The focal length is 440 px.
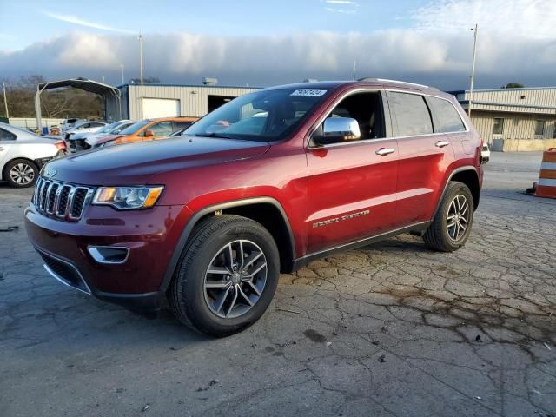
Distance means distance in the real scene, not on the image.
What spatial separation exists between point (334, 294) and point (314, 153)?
4.28 feet

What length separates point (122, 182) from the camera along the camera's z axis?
270 cm

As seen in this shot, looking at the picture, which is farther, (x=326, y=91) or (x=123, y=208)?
(x=326, y=91)

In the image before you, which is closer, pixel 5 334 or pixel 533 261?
pixel 5 334

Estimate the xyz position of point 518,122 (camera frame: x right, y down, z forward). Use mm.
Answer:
(19693, -7086, 36000)

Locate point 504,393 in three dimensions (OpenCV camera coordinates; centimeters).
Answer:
(129, 106, 250)

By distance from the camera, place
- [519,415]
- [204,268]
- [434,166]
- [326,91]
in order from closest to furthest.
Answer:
[519,415]
[204,268]
[326,91]
[434,166]

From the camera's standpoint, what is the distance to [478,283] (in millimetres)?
4223

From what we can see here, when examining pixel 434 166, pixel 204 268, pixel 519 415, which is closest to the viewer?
pixel 519 415

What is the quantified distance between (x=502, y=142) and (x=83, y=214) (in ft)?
108

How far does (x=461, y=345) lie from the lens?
305 cm

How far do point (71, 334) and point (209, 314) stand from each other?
1.06 metres

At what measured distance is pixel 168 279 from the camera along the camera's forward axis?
2.79 meters

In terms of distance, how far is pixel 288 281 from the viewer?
4.23 meters

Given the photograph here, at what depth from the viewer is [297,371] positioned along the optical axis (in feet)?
8.91

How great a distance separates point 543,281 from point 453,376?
2.26 metres

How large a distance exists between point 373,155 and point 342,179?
0.48m

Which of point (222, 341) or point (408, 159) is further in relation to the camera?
point (408, 159)

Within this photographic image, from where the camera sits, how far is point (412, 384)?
259 cm

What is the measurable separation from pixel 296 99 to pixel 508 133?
122 ft

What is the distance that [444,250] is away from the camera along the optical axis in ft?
16.9

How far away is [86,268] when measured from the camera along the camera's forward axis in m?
2.73

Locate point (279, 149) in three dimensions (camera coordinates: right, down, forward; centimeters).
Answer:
(1, -44, 328)
